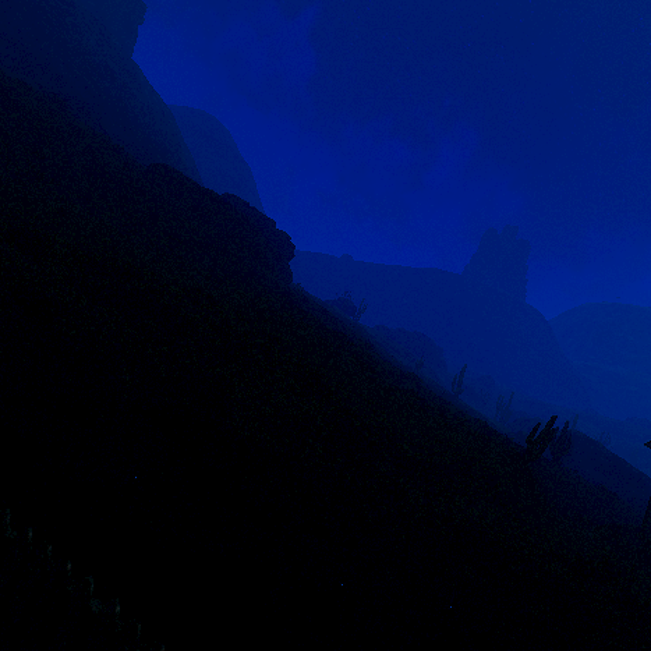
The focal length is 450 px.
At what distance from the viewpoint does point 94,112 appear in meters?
40.7

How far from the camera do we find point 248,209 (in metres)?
46.2

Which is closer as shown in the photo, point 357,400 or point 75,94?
point 357,400

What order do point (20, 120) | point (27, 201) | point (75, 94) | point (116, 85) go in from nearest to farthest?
point (27, 201) < point (20, 120) < point (75, 94) < point (116, 85)

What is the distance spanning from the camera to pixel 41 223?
16.1 metres

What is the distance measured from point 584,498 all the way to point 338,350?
19358mm

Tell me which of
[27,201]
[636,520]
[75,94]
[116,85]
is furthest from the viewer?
[116,85]

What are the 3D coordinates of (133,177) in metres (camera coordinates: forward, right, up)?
(30.49, -13.85, 10.63)

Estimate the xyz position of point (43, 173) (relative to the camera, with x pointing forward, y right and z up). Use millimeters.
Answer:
(22771, -15309, 8262)

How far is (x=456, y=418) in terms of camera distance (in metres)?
27.8

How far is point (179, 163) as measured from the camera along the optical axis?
55740 mm

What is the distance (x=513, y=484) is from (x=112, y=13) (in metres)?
70.8

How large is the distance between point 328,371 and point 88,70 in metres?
45.4

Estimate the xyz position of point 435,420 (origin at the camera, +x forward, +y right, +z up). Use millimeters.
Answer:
(22051, 5169, -4443)

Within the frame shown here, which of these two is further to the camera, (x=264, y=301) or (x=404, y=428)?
(x=264, y=301)

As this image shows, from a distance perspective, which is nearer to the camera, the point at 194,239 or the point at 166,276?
the point at 166,276

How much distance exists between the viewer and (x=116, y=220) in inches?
979

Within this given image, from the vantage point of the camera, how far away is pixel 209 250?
2814 cm

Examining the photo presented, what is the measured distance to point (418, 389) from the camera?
35.0 metres

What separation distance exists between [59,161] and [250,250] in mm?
16019

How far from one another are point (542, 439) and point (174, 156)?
52564 millimetres

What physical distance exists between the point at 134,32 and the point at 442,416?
66461 mm

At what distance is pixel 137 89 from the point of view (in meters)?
53.1
